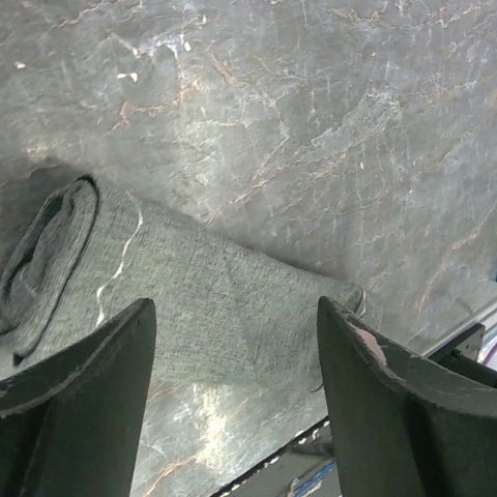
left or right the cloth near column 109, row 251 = Left.
